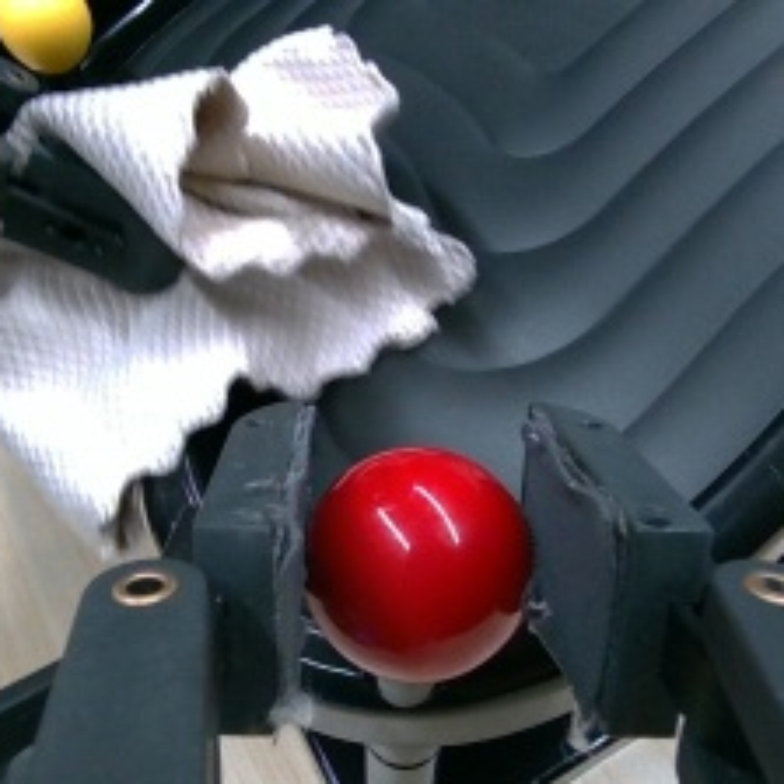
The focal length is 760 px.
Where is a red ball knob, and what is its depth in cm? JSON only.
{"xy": [418, 561], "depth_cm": 8.0}
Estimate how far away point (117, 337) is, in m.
0.165
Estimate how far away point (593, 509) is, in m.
0.074
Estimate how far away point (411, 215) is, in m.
0.155
